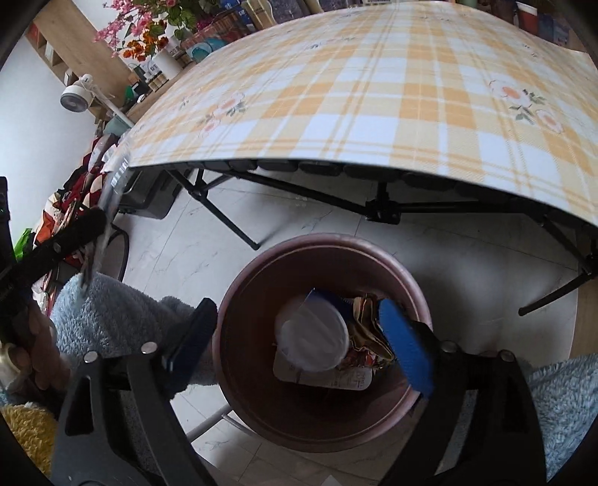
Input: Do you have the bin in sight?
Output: yes
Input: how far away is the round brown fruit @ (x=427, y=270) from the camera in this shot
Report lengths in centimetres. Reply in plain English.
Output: This image doesn't seem to have a round brown fruit in it.
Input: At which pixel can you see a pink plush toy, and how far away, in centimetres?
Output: I don't see a pink plush toy.
